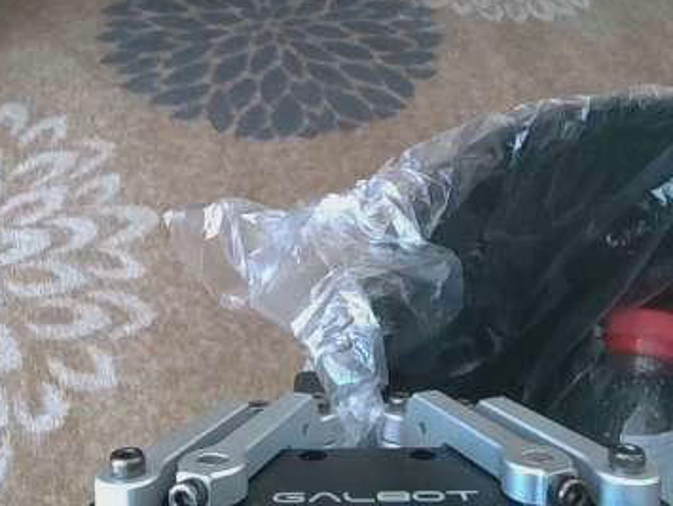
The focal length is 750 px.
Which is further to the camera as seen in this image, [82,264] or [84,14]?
[84,14]

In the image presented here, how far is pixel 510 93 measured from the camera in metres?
0.78

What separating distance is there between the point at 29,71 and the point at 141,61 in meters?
0.11

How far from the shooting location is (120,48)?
30.46 inches

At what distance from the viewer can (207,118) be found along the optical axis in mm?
717

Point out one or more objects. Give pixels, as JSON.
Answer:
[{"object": "bag", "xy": [327, 268]}, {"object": "bottle", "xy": [645, 372]}]

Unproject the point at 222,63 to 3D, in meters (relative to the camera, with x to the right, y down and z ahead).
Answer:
(-0.119, -0.199, 0.773)

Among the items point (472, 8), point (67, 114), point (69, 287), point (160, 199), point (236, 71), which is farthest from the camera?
point (472, 8)

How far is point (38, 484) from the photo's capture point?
1.582ft

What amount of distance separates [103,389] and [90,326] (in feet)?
0.18

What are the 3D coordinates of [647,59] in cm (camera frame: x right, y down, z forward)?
(35.2, -21.9, 84.7)

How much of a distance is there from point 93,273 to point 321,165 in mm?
226

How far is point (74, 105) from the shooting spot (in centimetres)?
71.1

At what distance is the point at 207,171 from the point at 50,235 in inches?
5.81

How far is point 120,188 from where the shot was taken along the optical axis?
0.65 m

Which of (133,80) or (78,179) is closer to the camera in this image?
(78,179)

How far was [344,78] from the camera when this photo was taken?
2.544ft

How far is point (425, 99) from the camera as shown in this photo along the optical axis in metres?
0.77
